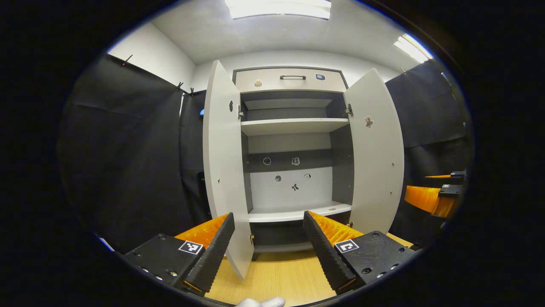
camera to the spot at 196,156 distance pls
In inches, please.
33.8 inches
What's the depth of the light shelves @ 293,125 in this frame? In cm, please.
54.6 centimetres
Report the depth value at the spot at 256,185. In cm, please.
73.0 centimetres
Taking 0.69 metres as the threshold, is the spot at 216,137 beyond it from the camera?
No
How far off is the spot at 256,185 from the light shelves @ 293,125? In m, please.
0.414 metres
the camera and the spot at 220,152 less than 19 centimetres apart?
No
